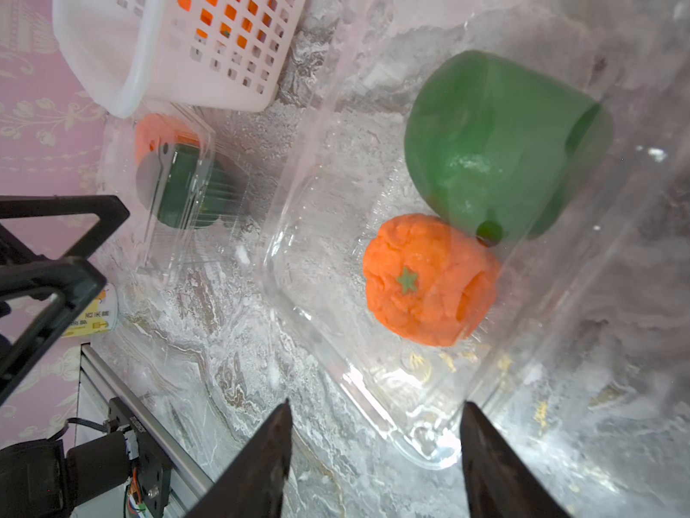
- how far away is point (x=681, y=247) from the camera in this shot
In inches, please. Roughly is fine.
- around 4 inches
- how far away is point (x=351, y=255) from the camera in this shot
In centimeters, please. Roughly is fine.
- around 21 centimeters
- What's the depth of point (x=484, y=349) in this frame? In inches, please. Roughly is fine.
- around 6 inches
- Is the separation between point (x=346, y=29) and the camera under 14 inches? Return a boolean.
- true
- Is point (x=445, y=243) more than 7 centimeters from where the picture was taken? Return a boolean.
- true
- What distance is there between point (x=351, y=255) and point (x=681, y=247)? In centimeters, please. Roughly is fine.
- around 17 centimeters
